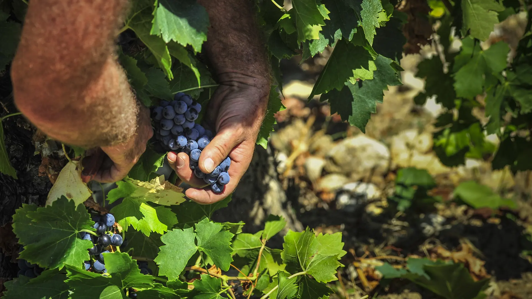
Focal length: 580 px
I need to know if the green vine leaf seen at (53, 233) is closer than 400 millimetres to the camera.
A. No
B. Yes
A
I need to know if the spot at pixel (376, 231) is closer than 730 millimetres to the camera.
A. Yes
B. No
B
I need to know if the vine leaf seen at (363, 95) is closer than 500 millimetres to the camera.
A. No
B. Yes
A
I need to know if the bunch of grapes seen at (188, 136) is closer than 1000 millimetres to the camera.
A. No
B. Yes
B
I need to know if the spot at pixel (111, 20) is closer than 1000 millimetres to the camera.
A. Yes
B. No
A
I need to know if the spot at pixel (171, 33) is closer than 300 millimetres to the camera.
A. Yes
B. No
B
